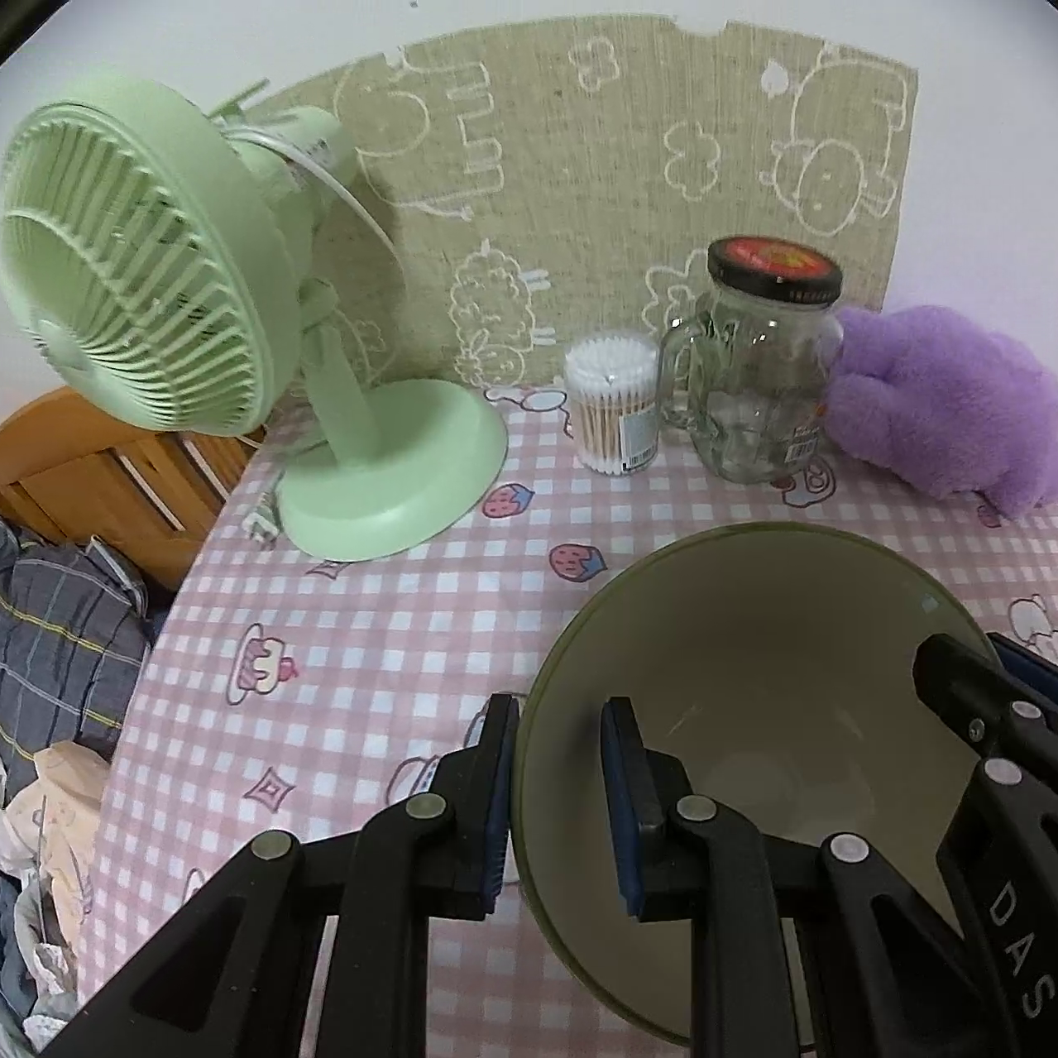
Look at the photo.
Question: Would turning the camera right swing it toward or away from the black lid? Answer in JSON.
Answer: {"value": "toward"}

Question: Reading across the image the way English is read, which one comes earlier, the purple plush toy or the black lid? Answer in JSON.
Answer: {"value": "the black lid"}

Question: Suppose another picture is butted against this photo's left edge. Is the purple plush toy nearer that shared border than the opposite edge? Answer in JSON.
Answer: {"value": "no"}

